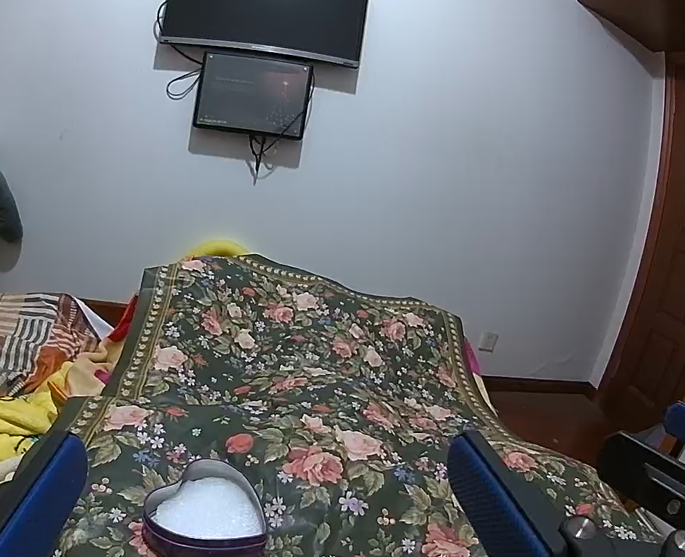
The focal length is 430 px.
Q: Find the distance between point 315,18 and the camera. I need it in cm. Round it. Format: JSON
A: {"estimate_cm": 136}
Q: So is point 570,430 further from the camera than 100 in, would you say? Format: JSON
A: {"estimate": false}
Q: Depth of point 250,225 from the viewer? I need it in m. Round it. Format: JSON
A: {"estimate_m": 1.59}
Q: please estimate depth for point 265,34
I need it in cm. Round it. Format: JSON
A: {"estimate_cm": 134}
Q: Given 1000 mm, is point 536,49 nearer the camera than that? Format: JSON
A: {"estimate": false}
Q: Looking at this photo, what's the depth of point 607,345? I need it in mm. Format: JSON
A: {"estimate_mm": 2098}
